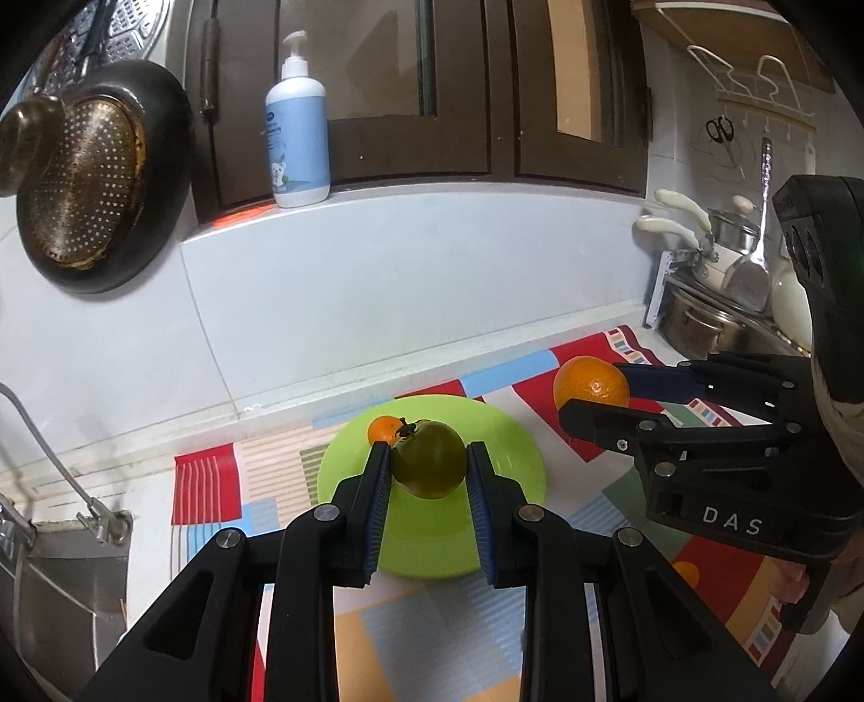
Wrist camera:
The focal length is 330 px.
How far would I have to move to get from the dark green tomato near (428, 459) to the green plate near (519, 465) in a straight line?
231 mm
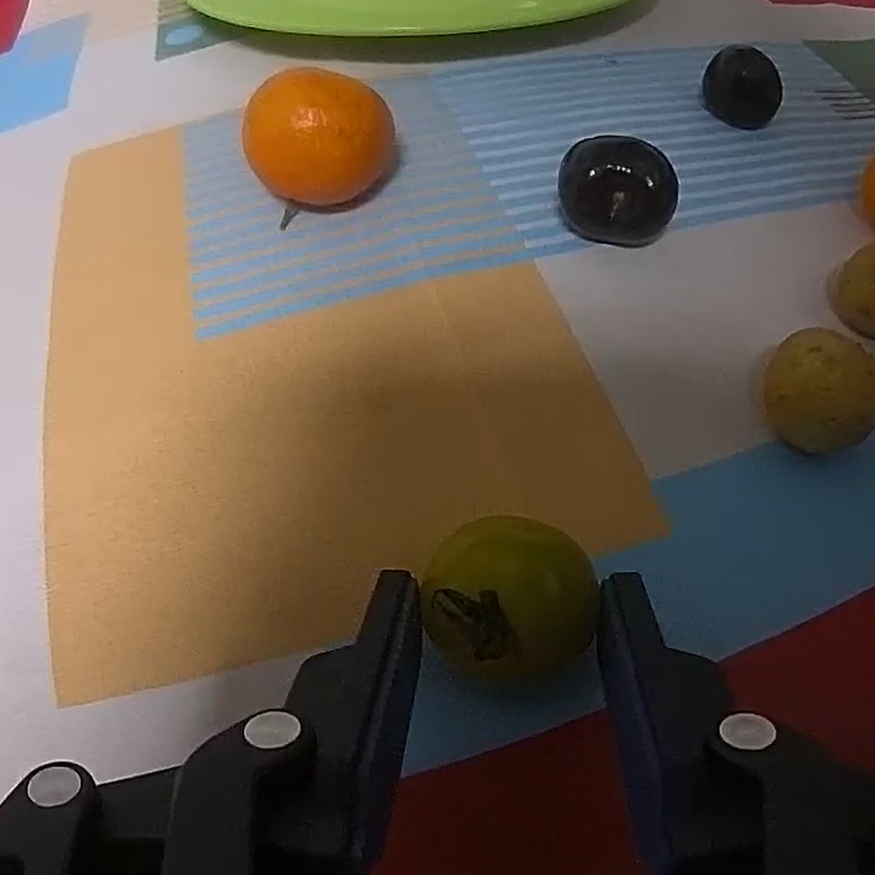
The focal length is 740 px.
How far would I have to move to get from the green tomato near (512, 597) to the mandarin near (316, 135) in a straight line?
122 mm
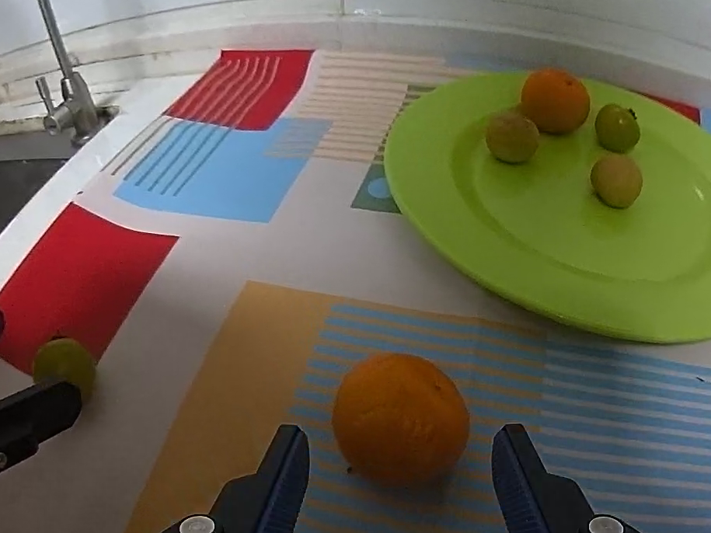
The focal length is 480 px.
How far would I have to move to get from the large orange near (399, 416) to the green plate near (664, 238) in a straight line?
165 mm
